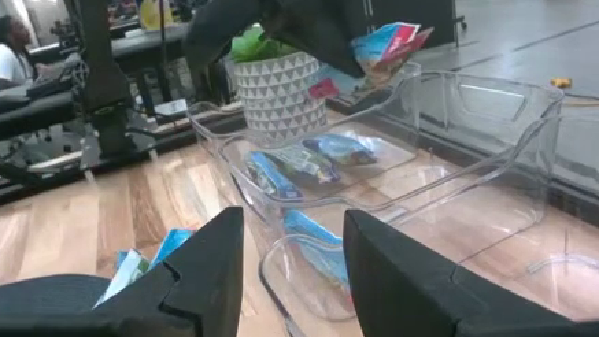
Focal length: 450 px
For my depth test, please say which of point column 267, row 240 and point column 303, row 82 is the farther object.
Point column 303, row 82
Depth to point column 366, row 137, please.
61.9 centimeters
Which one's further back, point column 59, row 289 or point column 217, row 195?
Point column 217, row 195
